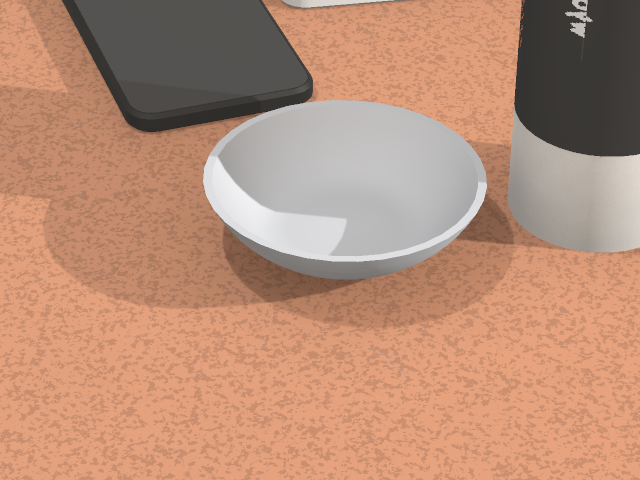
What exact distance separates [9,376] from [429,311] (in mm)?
141

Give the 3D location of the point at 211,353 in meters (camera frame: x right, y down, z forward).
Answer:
(-0.035, 0.037, 0.798)

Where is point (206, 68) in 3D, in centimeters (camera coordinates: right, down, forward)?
(-4.3, -6.4, 92.2)

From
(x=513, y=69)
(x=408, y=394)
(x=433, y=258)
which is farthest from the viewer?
(x=513, y=69)

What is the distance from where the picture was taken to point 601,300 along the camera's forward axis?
2.702 ft

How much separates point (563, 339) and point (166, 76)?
0.20 meters

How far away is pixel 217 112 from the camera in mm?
904

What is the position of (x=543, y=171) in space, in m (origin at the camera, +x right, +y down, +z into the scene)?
(0.076, -0.023, 0.836)

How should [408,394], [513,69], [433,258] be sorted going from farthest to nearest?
[513,69], [433,258], [408,394]

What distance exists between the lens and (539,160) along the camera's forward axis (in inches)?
32.87

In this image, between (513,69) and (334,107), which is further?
(513,69)

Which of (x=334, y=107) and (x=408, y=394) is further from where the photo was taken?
(x=334, y=107)

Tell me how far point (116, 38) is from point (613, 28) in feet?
0.74

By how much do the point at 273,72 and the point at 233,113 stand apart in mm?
26

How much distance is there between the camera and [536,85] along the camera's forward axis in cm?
82.1

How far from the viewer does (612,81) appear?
2.638 feet

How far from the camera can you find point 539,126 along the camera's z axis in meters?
0.83

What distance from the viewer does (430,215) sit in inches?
33.50

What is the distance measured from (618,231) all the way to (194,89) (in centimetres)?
17.3

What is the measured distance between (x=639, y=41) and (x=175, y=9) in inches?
8.98

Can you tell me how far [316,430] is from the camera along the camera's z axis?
0.77 meters

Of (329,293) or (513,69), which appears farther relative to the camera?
(513,69)

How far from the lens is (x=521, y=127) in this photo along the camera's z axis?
83.9cm
